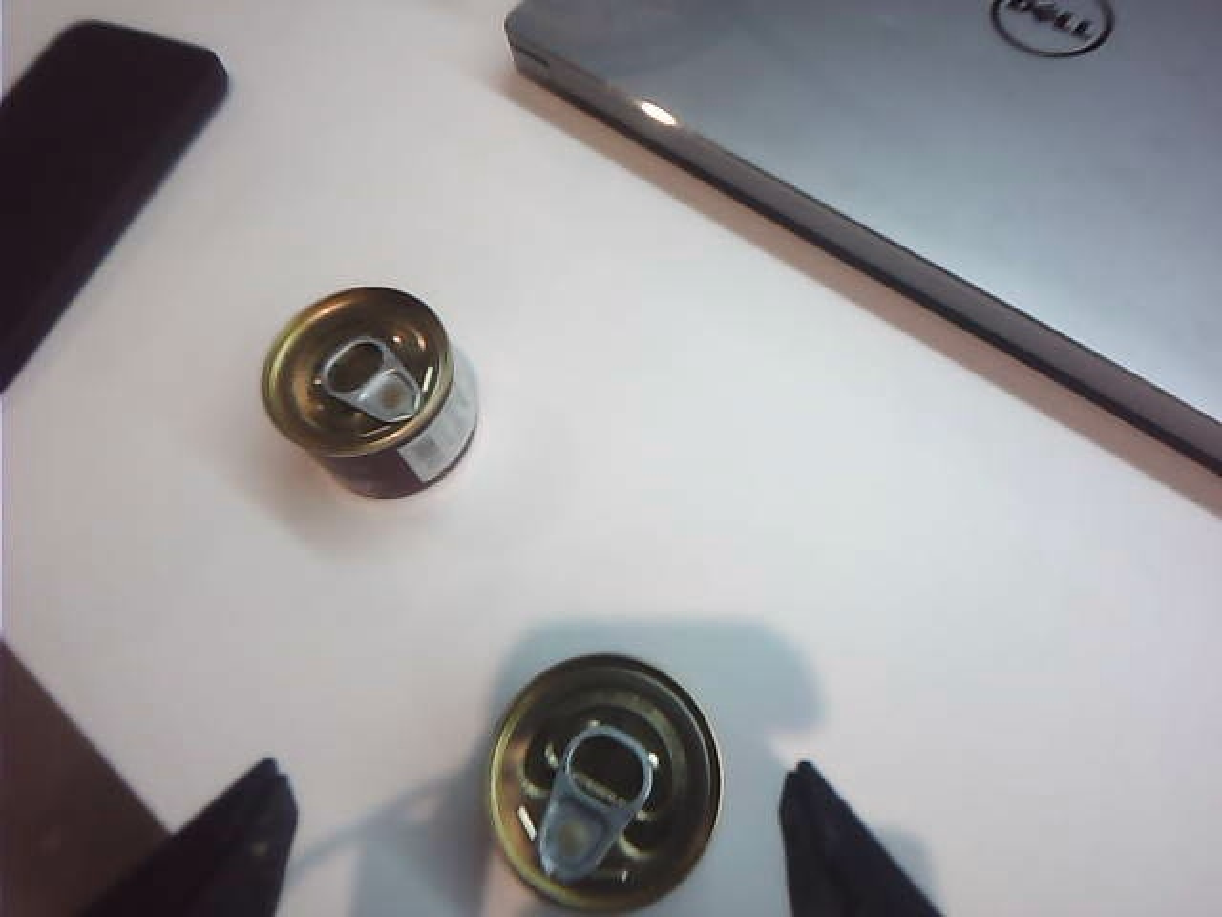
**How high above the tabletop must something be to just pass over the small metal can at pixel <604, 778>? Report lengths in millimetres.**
~37mm.

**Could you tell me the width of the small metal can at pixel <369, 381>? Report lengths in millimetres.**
~63mm.

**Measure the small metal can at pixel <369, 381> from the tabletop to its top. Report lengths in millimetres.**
~37mm.

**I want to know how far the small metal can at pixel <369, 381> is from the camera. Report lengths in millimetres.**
~247mm.

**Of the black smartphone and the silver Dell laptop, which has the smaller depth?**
The silver Dell laptop.

